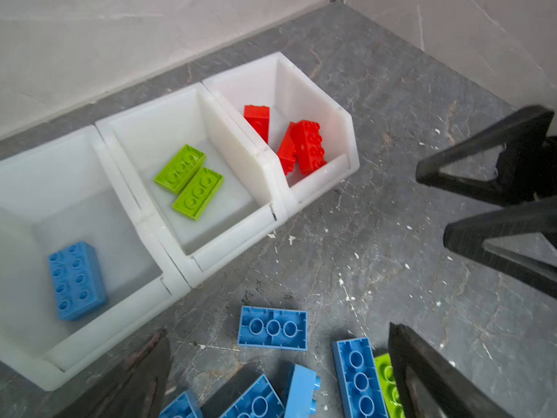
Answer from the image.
- Measuring sideways from the lime green brick seen at x=186, y=163, which edge of the frame, left or right, could a ruler reach only in the longest distance?
- Right
- Which gripper side, right or left, should face away from the blue block seen at x=357, y=372 for a sideways push, as the camera sees it?
- Left
- If the blue brick seen at x=270, y=327 and the blue block seen at x=357, y=372 traded places in a tray, with the blue brick seen at x=270, y=327 moving to where the blue block seen at x=357, y=372 is, which way in the image would the blue brick seen at x=270, y=327 move, left or right?
- Right
- In a swap of the blue brick seen at x=270, y=327 and the lime green brick seen at x=186, y=163, is the lime green brick seen at x=186, y=163's trip across the image toward the left or right?
- Right
